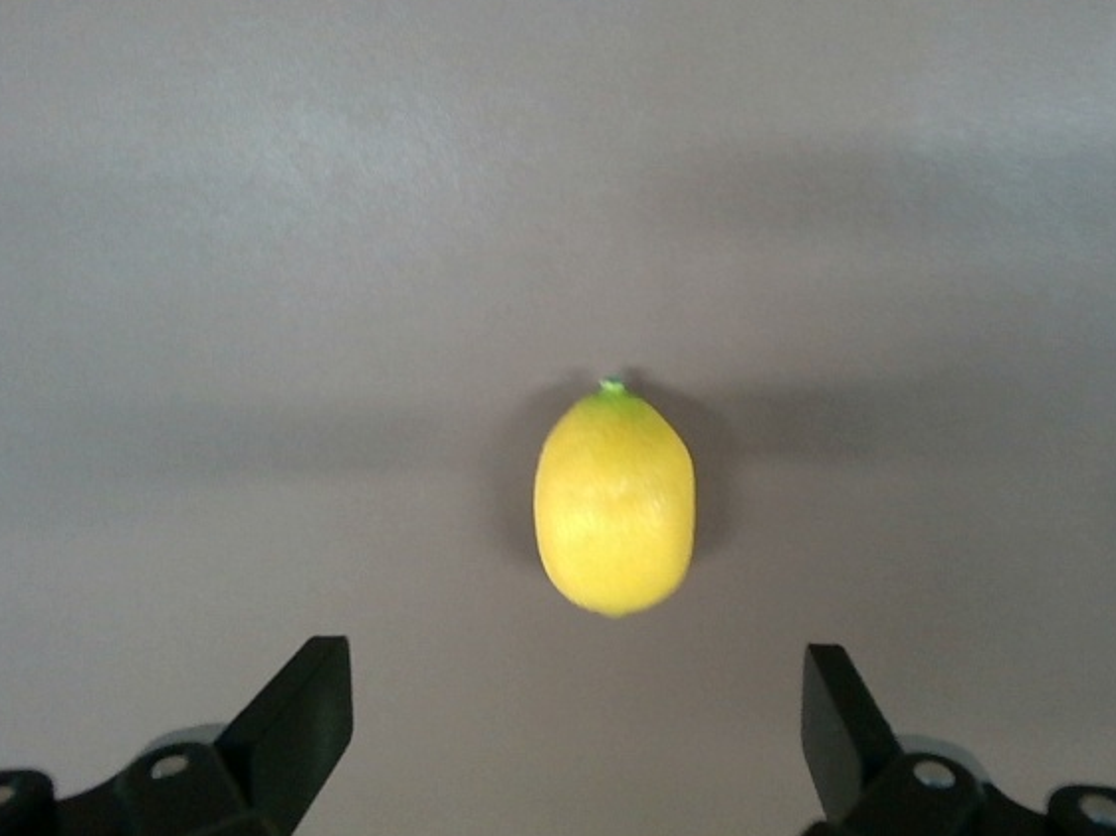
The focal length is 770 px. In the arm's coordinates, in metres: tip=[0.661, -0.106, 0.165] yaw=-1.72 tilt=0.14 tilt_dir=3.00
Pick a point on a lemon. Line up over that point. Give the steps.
Lemon: pixel (615, 504)
Going straight down, the gripper lands at: (596, 492)
Gap right in the image ≈ 0.007 m
Gap up in the image ≈ -0.004 m
Image right, in the arm's axes = (cos(yaw), sin(yaw)) = (cos(-1.72), sin(-1.72)) = (-0.149, -0.989)
Image up, in the arm's axes = (-sin(yaw), cos(yaw)) = (0.989, -0.149)
Move = gap right * image right + gap up * image up = 0.007 * (-0.149, -0.989) + (-0.004) * (0.989, -0.149) = (-0.005, -0.006) m
Target = tip + move = (0.661, -0.106) + (-0.005, -0.006) = (0.656, -0.112) m
Distance to move = sqrt((-0.005)^2 + (-0.006)^2) = 0.008 m
Lined up already (within 0.02 m)? 0.008 < 0.02, so yes
